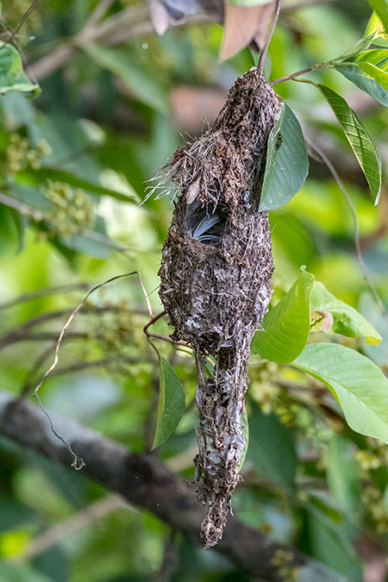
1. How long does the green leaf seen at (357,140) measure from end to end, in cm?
6.6 cm or so.
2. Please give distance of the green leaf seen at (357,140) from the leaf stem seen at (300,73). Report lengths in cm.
I get 4.5 cm.
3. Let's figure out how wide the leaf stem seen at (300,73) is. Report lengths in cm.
0.2 cm wide.
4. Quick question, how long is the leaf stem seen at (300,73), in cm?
Approximately 3.2 cm.
